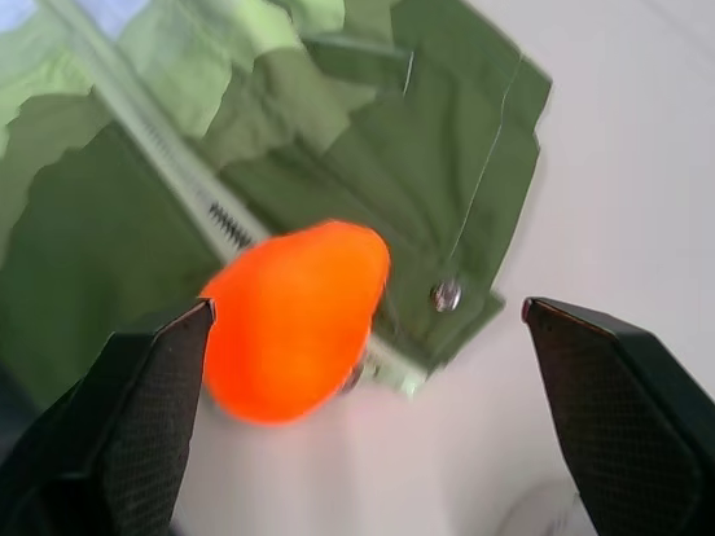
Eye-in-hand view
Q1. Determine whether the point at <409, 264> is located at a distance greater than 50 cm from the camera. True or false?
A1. false

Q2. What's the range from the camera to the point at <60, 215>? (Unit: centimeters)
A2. 21.1 cm from the camera.

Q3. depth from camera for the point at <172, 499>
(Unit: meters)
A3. It's about 0.077 m away.

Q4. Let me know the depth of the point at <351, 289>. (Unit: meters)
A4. Close to 0.174 m.

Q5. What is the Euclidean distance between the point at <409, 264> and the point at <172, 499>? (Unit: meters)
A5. Just about 0.170 m.

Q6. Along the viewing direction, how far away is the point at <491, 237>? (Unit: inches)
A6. The point at <491, 237> sits about 9.6 in away.

